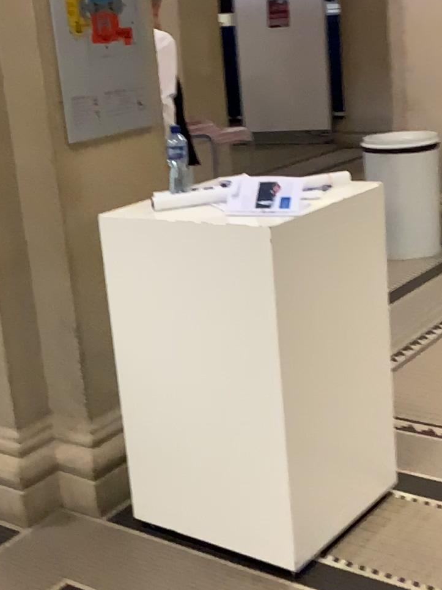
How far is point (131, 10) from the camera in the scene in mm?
3163

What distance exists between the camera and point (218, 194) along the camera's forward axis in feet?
9.26

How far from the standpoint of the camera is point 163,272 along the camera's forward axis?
8.79 ft

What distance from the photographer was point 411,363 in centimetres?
420

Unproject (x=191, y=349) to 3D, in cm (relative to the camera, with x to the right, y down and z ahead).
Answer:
(-8, 15, 270)

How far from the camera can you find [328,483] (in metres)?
2.81

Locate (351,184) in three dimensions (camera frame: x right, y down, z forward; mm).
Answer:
(370, -313, 2784)

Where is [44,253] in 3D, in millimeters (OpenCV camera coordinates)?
(-554, -129, 3041)

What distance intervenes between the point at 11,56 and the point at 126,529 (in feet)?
4.90

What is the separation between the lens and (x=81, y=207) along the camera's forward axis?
305cm

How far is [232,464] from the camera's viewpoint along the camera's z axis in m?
2.72

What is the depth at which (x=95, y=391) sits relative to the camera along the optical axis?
3.17m

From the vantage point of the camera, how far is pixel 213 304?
260 cm
